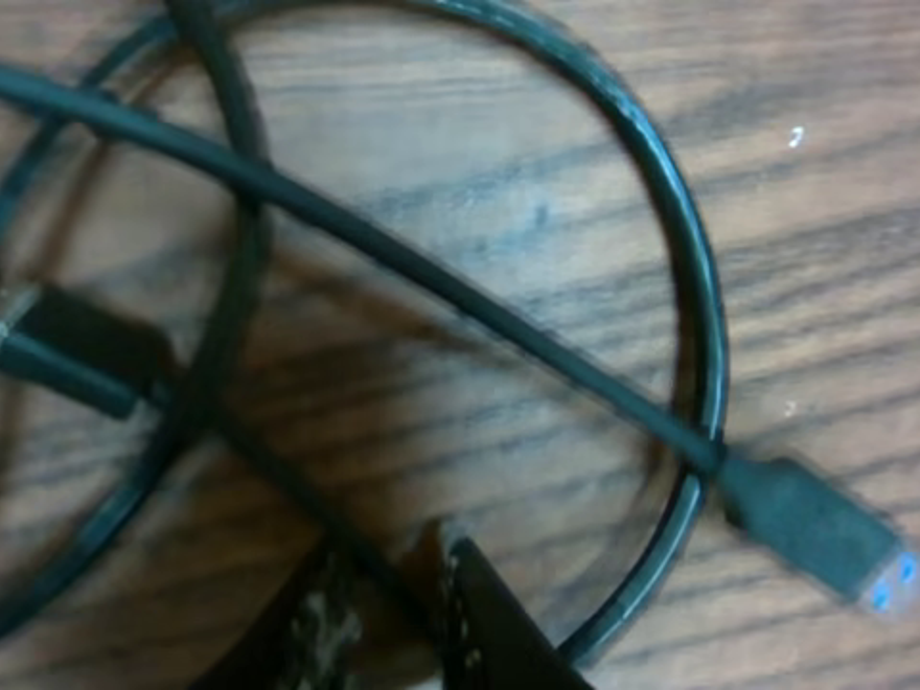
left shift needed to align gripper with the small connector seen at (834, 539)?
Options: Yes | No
No
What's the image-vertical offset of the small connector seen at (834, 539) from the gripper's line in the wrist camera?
Up by 0.3 in
